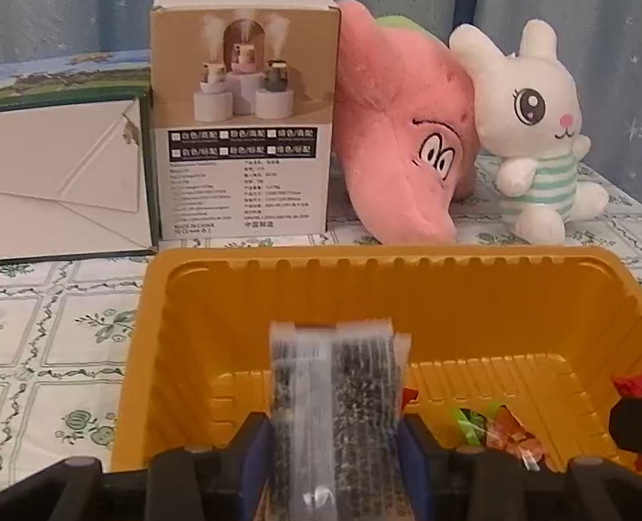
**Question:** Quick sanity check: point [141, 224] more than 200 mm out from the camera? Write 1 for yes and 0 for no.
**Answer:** 1

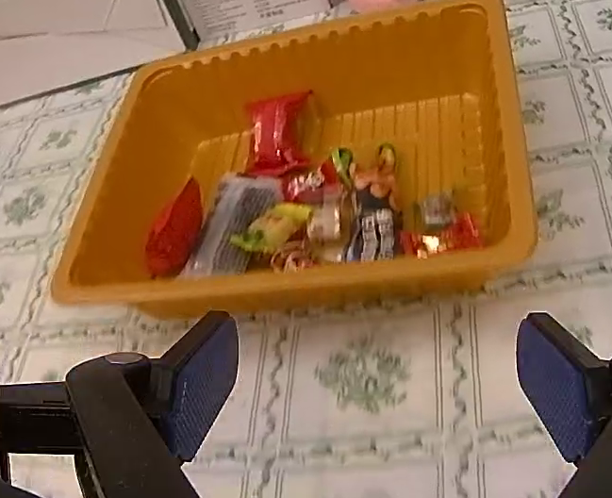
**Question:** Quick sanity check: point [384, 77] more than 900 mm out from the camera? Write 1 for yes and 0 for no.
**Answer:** 0

